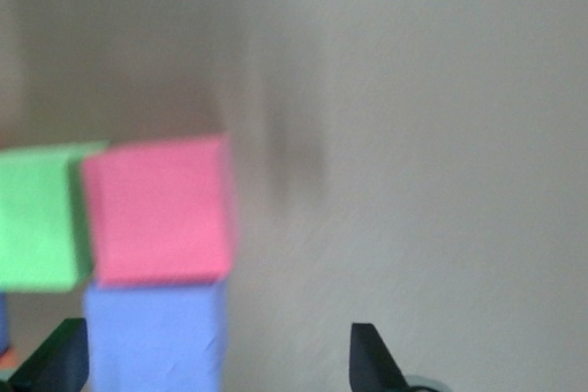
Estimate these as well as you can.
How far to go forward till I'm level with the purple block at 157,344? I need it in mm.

29 mm

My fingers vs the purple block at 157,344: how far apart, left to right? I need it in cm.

2.9 cm to the left

